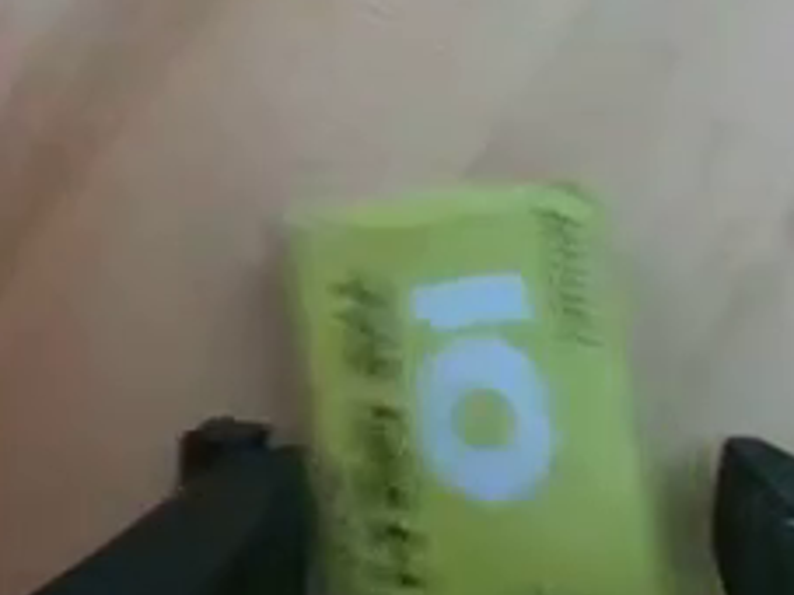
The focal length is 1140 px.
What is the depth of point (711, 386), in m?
0.120
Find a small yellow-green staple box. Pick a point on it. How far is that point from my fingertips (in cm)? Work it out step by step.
Where the fingertips would meet: pixel (516, 485), depth ≈ 11.0 cm
Small yellow-green staple box: pixel (484, 488), depth ≈ 10.0 cm
Ahead = object depth − fingertip depth = 10.0 − 11.0 = -1.0 cm
Right of the fingertips ≈ -0.4 cm
Down from the fingertips ≈ -0.1 cm
Distance = √(ahead² + right² + down²) = √((-1.0)² + (-0.4)² + (-0.1)²) = 1.1 cm
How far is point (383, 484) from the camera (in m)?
0.100
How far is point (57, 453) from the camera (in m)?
0.114
